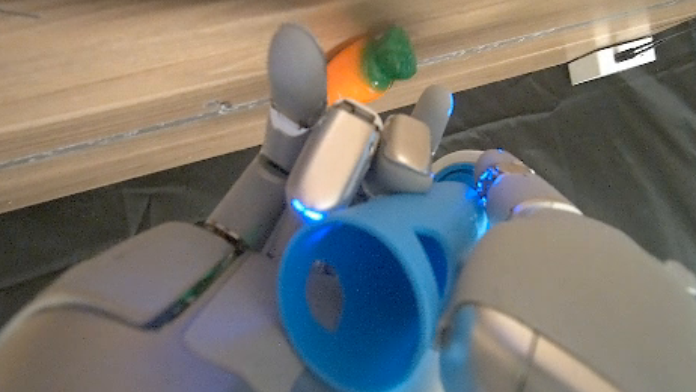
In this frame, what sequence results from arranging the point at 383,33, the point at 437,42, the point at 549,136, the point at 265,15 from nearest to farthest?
the point at 265,15 → the point at 383,33 → the point at 437,42 → the point at 549,136

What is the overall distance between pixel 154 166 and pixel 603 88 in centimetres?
92.9

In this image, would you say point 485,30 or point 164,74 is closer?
point 164,74

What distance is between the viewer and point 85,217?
1.590 ft

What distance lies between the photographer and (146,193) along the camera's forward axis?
1.659ft

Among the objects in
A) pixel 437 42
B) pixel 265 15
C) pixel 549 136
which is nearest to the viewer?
pixel 265 15

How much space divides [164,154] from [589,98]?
864mm

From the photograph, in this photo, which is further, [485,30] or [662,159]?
[662,159]

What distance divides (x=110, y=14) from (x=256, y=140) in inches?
14.91

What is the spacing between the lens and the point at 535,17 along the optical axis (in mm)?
286

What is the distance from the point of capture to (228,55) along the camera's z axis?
0.606ft

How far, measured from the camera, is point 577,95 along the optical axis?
0.749 metres

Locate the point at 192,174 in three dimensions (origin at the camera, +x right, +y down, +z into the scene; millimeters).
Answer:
(-244, -32, 522)

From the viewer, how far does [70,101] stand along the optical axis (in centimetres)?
18.7

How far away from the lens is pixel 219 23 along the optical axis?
0.495 ft

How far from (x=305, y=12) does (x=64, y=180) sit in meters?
0.381

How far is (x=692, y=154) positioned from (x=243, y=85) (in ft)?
3.753

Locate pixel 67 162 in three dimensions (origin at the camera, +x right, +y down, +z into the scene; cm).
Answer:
(-26.4, -2.9, 31.3)

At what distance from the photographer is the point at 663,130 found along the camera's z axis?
82.9 centimetres

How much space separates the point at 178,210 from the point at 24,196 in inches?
6.80

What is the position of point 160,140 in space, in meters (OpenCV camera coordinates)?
(-0.188, -0.051, 0.334)

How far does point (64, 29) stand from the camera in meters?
0.124

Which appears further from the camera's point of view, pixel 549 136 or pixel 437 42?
pixel 549 136
